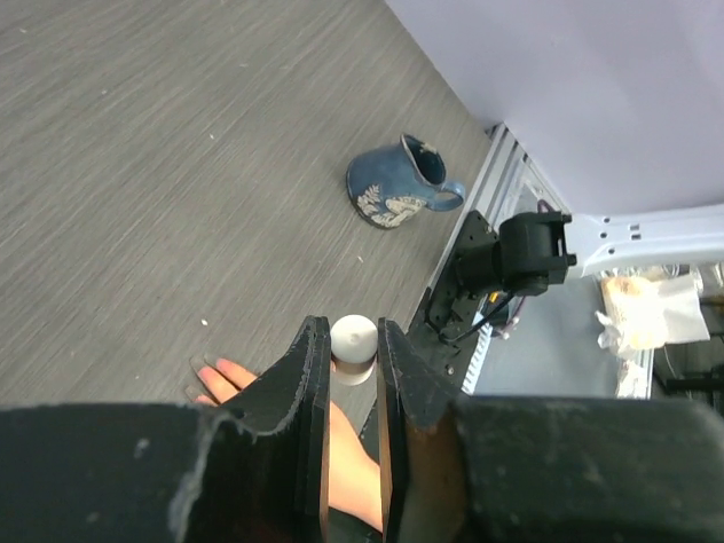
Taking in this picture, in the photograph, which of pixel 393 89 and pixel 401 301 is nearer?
pixel 401 301

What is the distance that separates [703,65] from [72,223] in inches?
28.85

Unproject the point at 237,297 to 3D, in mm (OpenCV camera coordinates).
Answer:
(-110, 23, 401)

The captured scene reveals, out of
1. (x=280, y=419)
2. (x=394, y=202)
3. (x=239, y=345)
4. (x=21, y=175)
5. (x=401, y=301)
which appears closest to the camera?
(x=280, y=419)

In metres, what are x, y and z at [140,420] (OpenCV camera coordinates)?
(-0.017, 0.011, 0.034)

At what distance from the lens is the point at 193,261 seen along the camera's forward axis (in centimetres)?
38.3

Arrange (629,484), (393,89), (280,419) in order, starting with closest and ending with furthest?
(629,484) < (280,419) < (393,89)

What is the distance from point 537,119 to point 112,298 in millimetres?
664

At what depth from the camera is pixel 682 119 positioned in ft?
2.07

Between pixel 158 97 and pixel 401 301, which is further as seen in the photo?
pixel 401 301

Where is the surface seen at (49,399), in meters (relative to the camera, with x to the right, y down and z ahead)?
(-0.211, 0.086, 0.301)

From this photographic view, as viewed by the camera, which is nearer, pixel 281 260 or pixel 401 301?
pixel 281 260

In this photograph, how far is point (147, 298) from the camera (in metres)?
0.35

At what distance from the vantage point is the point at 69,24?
36.3 cm

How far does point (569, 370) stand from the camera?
0.71 metres

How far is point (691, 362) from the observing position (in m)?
3.13

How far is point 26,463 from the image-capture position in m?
0.03

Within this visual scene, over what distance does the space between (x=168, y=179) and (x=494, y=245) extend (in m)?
0.36

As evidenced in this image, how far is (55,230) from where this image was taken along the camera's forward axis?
0.33m

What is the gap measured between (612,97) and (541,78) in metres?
0.10

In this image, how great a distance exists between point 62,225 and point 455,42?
58.6 centimetres

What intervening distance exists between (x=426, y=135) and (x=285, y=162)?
244mm

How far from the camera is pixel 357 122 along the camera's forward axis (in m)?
0.55
